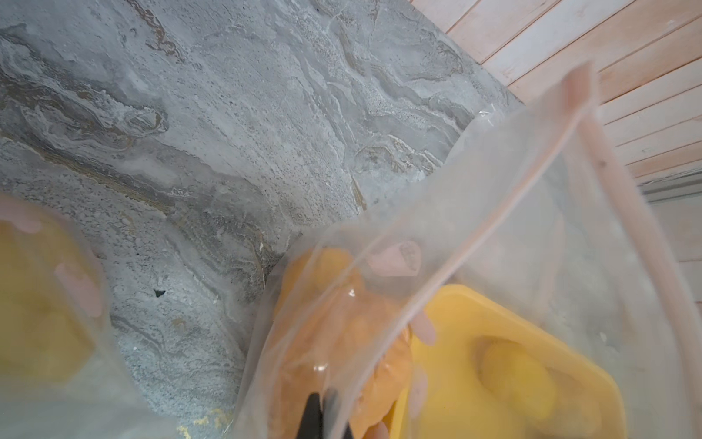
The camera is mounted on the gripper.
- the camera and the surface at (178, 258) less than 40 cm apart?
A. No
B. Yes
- B
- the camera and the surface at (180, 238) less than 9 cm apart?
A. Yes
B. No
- B
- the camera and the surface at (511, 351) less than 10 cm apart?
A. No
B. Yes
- A
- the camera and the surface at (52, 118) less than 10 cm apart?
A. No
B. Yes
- A
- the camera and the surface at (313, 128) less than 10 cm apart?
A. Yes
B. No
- B
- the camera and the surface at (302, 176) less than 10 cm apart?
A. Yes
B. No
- B
